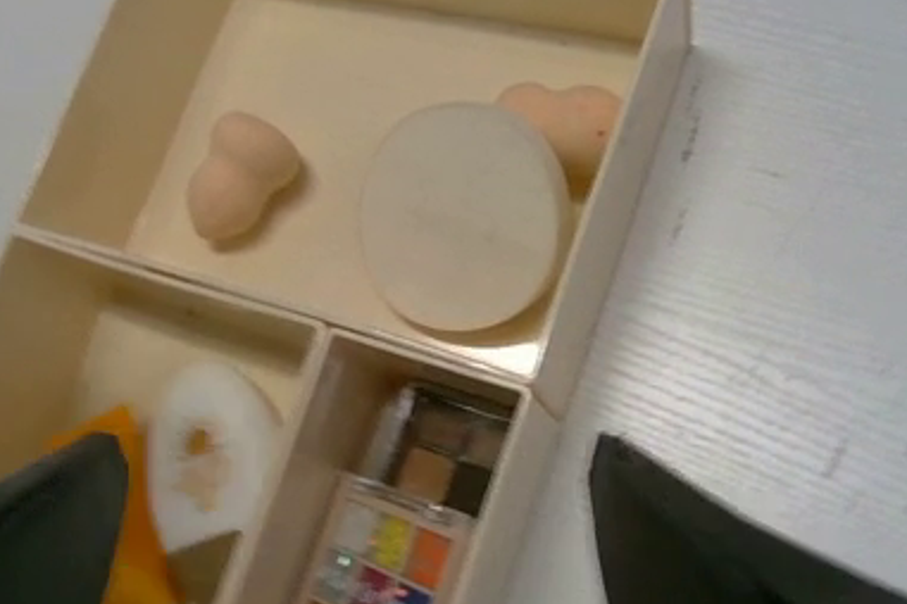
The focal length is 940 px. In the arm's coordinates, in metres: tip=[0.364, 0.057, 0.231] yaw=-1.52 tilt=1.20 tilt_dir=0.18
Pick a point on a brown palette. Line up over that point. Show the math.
Brown palette: at (448, 443)
Going straight down, the gripper lands at: (562, 559)
Offset right in the image ≈ -0.037 m
Offset up in the image ≈ 0.042 m
Image right, in the arm's axes = (cos(yaw), sin(yaw)) = (cos(-1.52), sin(-1.52)) = (0.051, -0.999)
Image up, in the arm's axes = (-sin(yaw), cos(yaw)) = (0.999, 0.051)
Move = offset right × image right + offset up × image up = -0.037 × (0.051, -0.999) + 0.042 × (0.999, 0.051) = (0.040, 0.039) m
Target = tip + move = (0.364, 0.057) + (0.040, 0.039) = (0.404, 0.096) m
Length of the move = √(0.040² + 0.039²) = 0.056 m
Lined up already (within 0.02 m)? 0.056 ≥ 0.02, so no
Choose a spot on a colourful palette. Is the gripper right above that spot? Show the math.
Colourful palette: at (377, 598)
Going straight down, the gripper lands at: (562, 559)
Offset right in the image ≈ -0.056 m
Offset up in the image ≈ -0.015 m
Image right, in the arm's axes = (cos(yaw), sin(yaw)) = (cos(-1.52), sin(-1.52)) = (0.051, -0.999)
Image up, in the arm's axes = (-sin(yaw), cos(yaw)) = (0.999, 0.051)
Move = offset right × image right + offset up × image up = -0.056 × (0.051, -0.999) + (-0.015) × (0.999, 0.051) = (-0.018, 0.055) m
Target = tip + move = (0.364, 0.057) + (-0.018, 0.055) = (0.346, 0.112) m
Length of the move = √((-0.018)² + 0.055²) = 0.058 m
Lined up (within 0.02 m)? 0.058 ≥ 0.02, so no
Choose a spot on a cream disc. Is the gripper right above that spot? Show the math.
Cream disc: at (463, 212)
Going straight down, the gripper lands at: (562, 559)
Offset right in the image ≈ -0.026 m
Offset up in the image ≈ 0.126 m
Image right, in the arm's axes = (cos(yaw), sin(yaw)) = (cos(-1.52), sin(-1.52)) = (0.051, -0.999)
Image up, in the arm's axes = (-sin(yaw), cos(yaw)) = (0.999, 0.051)
Move = offset right × image right + offset up × image up = -0.026 × (0.051, -0.999) + 0.126 × (0.999, 0.051) = (0.125, 0.032) m
Target = tip + move = (0.364, 0.057) + (0.125, 0.032) = (0.489, 0.089) m
Length of the move = √(0.125² + 0.032²) = 0.129 m
Lined up (within 0.02 m)? 0.129 ≥ 0.02, so no
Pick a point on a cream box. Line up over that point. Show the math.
Cream box: at (662, 82)
Going straight down, the gripper lands at: (562, 559)
Offset right in the image ≈ 0.051 m
Offset up in the image ≈ 0.170 m
Image right, in the arm's axes = (cos(yaw), sin(yaw)) = (cos(-1.52), sin(-1.52)) = (0.051, -0.999)
Image up, in the arm's axes = (-sin(yaw), cos(yaw)) = (0.999, 0.051)
Move = offset right × image right + offset up × image up = 0.051 × (0.051, -0.999) + 0.170 × (0.999, 0.051) = (0.172, -0.042) m
Target = tip + move = (0.364, 0.057) + (0.172, -0.042) = (0.536, 0.015) m
Length of the move = √(0.172² + (-0.042)²) = 0.177 m
Lined up already (within 0.02 m)? 0.177 ≥ 0.02, so no
